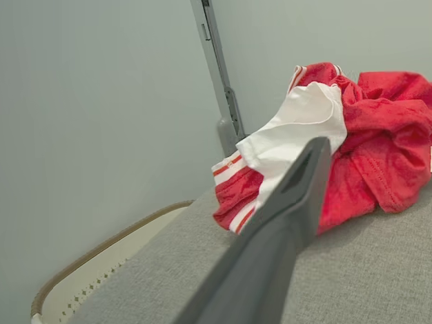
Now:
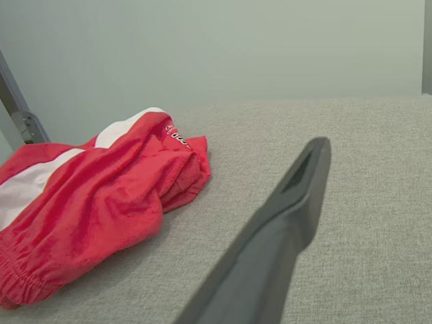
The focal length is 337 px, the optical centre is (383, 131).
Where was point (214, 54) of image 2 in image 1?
[377, 57]
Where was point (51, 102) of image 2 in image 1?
[242, 83]
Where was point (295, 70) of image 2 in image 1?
out of view
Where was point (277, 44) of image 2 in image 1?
out of view
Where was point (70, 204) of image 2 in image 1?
hidden
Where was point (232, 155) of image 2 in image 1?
hidden
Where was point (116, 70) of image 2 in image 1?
[296, 63]
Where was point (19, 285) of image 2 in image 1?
hidden
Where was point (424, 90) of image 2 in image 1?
out of view
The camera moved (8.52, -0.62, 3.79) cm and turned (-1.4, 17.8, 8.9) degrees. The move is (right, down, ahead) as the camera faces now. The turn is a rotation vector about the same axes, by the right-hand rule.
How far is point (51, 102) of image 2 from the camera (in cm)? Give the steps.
Match in image 1: (242, 83)
Lens distortion: too large to triangulate
Estimated depth ≈ 80.9 cm
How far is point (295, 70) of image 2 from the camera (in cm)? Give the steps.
Match in image 1: out of view, so can't triangulate
Estimated depth ≈ 80.8 cm
